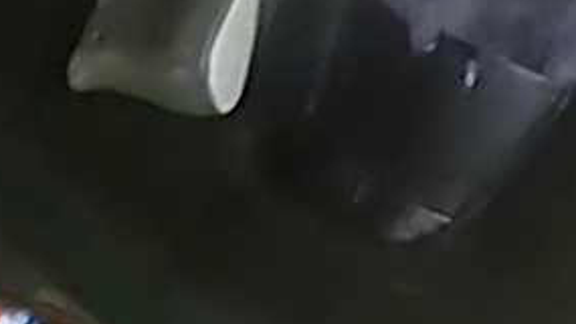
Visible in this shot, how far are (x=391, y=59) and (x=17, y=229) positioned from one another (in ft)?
0.98

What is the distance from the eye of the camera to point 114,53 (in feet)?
3.09

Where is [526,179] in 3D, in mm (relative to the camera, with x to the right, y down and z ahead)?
(141, 10, 792)

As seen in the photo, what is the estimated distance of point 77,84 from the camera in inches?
37.39

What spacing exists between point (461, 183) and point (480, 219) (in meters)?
0.02

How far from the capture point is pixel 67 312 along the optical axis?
79.1 cm

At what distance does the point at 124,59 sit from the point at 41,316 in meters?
0.22

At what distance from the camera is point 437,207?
2.611ft

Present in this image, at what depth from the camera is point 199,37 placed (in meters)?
0.89

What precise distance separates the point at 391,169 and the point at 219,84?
150 millimetres

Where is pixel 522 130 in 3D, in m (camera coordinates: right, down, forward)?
(0.137, -0.018, 0.783)

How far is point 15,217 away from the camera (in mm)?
940

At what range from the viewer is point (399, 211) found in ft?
2.63

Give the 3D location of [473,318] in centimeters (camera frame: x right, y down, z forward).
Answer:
(10.7, 9.0, 77.4)

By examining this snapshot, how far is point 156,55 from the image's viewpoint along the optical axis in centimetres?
92.5

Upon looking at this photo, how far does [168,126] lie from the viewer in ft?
3.09

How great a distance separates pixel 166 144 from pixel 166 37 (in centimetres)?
7.5
